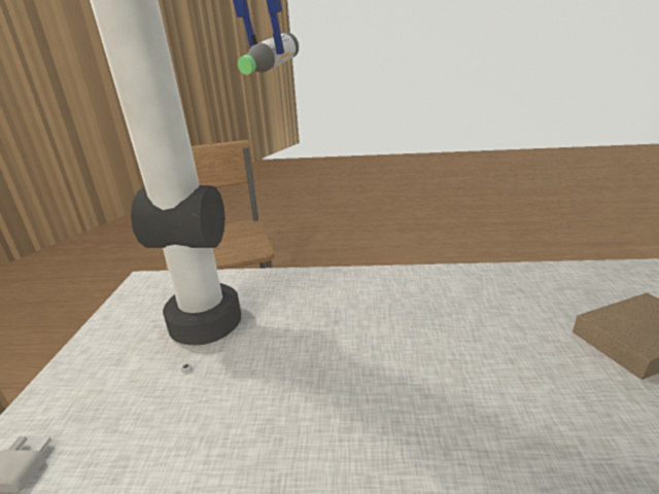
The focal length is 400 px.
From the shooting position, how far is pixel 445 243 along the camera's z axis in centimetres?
267.4

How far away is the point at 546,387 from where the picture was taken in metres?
0.379

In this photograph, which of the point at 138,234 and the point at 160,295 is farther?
the point at 160,295

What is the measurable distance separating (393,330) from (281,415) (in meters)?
0.163

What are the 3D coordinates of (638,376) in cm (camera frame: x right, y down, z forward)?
(29.4, 12.3, 38.2)

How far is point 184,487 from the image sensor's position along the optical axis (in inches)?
12.21

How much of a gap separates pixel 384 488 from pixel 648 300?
37.0 cm

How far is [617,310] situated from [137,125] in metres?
0.522

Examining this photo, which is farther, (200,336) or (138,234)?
(200,336)

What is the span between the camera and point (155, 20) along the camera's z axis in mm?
333

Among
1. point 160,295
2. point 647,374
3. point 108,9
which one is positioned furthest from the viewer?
point 160,295

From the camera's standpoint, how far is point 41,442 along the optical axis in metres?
0.342

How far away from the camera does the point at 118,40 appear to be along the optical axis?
0.324m

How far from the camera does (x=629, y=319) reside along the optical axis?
1.388 feet

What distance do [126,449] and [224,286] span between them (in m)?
0.205

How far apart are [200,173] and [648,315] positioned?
5.661ft

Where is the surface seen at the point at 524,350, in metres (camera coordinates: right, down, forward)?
(0.206, 0.109, 0.425)

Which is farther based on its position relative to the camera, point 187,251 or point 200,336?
point 200,336

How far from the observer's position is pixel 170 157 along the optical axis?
0.376m

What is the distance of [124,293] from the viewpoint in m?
0.564

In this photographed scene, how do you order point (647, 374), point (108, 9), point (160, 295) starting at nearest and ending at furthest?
point (108, 9) < point (647, 374) < point (160, 295)

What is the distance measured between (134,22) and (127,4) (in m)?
0.012

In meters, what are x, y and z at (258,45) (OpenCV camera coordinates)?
(-0.129, -0.368, 0.735)
